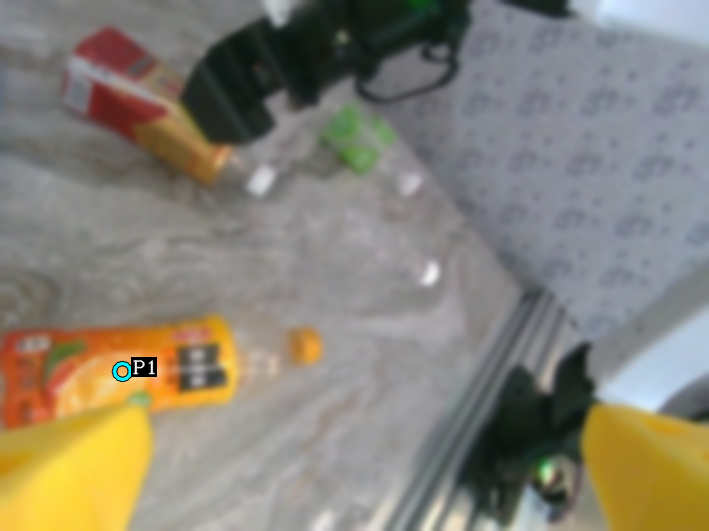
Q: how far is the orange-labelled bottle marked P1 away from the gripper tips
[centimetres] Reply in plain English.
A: Around 20.6 cm, I'd say.
